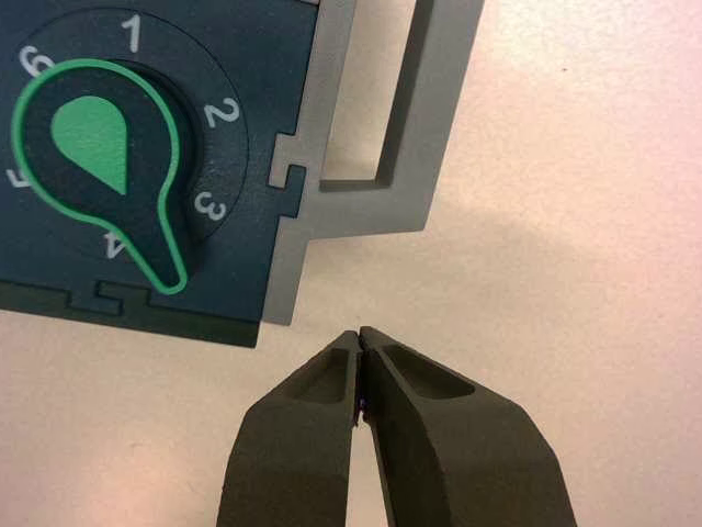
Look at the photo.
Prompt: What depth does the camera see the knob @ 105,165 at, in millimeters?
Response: 126mm.

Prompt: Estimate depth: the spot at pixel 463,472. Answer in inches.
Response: 2.8in.

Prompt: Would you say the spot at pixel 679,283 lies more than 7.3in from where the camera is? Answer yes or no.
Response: Yes.

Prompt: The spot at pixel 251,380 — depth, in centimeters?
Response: 25.2cm.

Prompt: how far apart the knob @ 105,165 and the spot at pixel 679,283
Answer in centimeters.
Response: 28.7cm.

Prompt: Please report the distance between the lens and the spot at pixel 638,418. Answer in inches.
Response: 11.3in.

